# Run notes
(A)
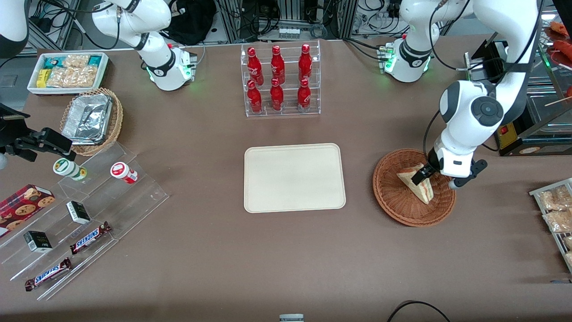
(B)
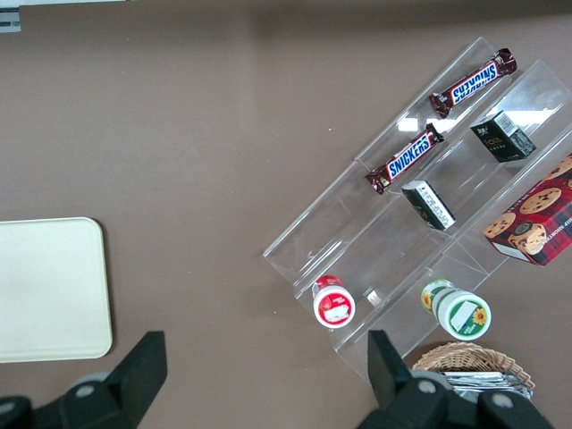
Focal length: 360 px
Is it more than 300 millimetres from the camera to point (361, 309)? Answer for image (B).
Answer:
Yes
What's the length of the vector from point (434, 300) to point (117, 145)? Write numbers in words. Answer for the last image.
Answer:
Five hundred forty-eight millimetres
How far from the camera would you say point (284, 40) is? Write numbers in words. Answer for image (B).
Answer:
Six hundred millimetres
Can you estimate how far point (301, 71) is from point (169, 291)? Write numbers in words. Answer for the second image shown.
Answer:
Four hundred forty-eight millimetres
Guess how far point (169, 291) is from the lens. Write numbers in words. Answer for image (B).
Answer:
Six hundred thirty-one millimetres
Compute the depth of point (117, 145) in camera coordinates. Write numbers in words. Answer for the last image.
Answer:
Six hundred ten millimetres
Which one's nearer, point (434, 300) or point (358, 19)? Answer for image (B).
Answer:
Point (434, 300)
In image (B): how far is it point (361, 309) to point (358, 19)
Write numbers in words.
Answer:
Four hundred eighty-eight millimetres
